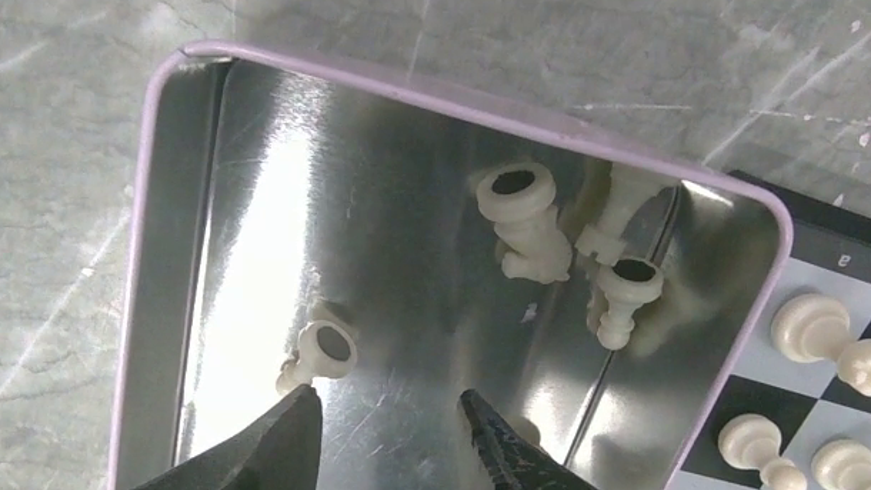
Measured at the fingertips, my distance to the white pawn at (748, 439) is 3.8in.
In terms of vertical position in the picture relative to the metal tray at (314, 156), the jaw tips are further down.
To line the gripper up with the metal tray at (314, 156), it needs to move 0.7in to the left.
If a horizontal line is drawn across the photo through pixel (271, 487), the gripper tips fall above it.
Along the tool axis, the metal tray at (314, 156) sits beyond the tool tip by 1.7in.
